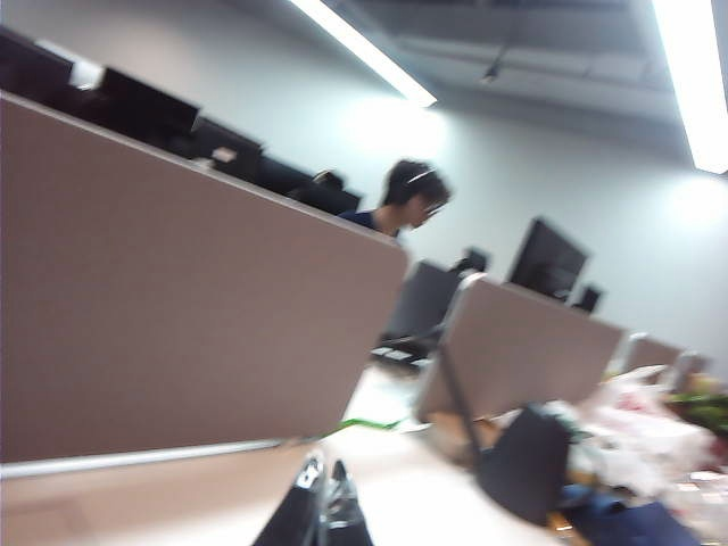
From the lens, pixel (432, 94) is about 5.25 m away.
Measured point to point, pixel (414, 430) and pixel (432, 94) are 4.75 m apart.
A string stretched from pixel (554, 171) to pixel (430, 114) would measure 1.50 m.
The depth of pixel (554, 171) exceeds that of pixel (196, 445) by 3.74 m.
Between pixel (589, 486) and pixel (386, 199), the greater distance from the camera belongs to pixel (386, 199).
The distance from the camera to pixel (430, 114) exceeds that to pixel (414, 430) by 4.21 m.
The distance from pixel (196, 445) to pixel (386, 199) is 1.48 m.
